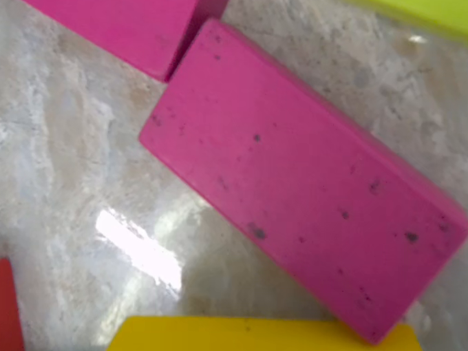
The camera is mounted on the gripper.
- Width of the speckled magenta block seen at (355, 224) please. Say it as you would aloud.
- one inch
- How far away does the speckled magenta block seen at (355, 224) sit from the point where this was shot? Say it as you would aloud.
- three inches
